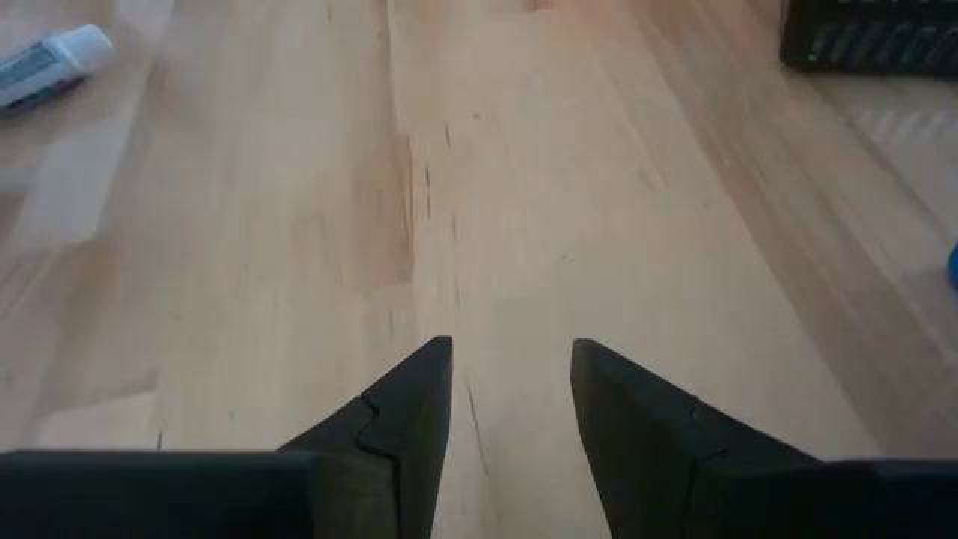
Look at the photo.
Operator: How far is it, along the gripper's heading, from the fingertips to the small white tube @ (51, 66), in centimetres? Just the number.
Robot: 18.8
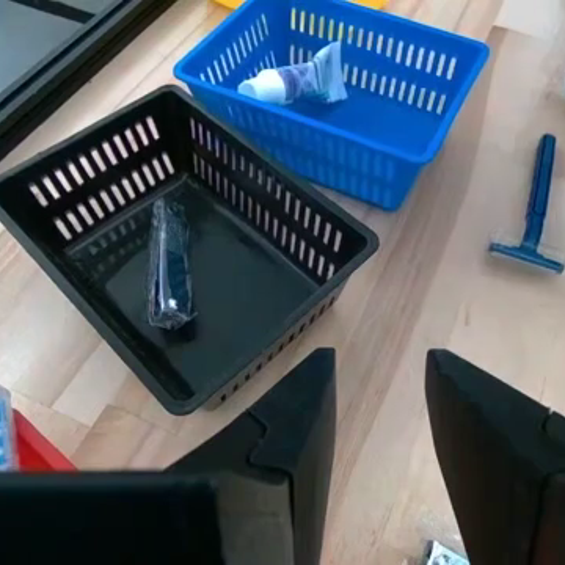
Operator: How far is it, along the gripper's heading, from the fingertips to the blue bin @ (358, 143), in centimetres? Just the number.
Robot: 17.1
